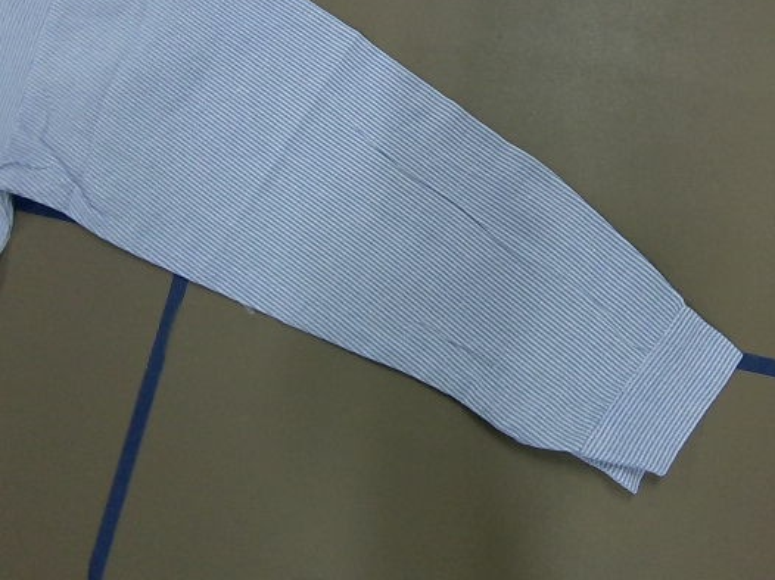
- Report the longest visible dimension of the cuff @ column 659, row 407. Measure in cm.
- about 10.0 cm
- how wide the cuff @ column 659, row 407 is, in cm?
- about 4.2 cm
